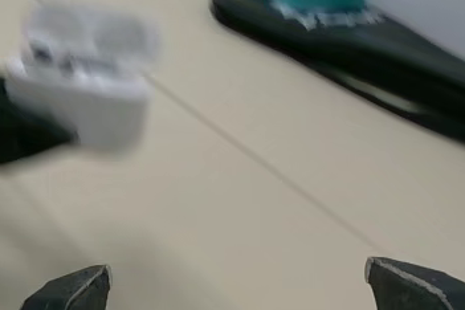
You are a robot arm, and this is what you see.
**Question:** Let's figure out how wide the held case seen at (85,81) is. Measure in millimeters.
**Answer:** 50 millimeters

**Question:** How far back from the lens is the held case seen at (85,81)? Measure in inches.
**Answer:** 6.7 inches

